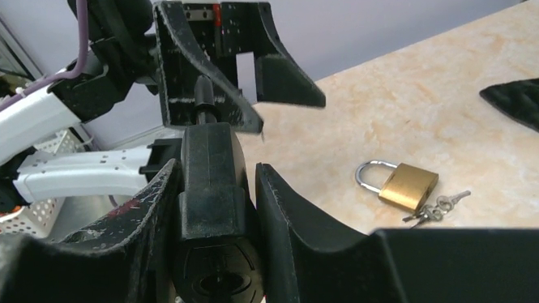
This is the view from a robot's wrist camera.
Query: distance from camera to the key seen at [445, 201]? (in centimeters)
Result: Approximately 43.4 centimeters.
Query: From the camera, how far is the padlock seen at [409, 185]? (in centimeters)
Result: It's 45.4 centimeters away.
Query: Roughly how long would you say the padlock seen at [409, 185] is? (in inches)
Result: It comes to about 4.1 inches.
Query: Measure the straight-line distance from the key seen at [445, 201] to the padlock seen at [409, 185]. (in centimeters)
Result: Best guess: 4.4 centimeters.
